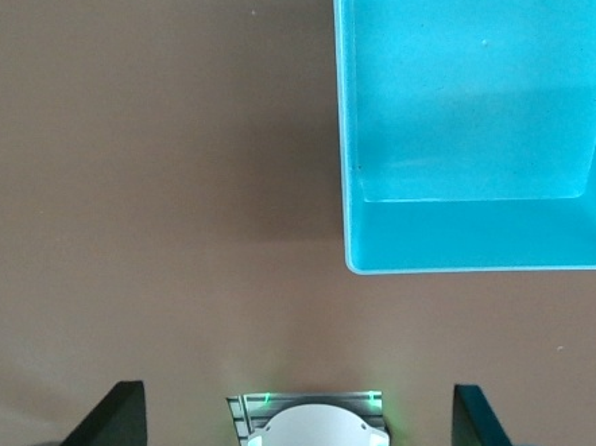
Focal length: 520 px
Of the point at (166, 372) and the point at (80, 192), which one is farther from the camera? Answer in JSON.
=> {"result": "point at (166, 372)"}
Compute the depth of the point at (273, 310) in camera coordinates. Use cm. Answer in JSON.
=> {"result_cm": 59.7}
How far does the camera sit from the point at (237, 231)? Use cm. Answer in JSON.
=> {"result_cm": 54.2}
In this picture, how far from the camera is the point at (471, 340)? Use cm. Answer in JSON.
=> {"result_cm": 59.5}
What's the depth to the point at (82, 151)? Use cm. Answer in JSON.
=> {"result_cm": 50.8}
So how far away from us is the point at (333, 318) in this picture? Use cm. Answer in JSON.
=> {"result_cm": 59.5}
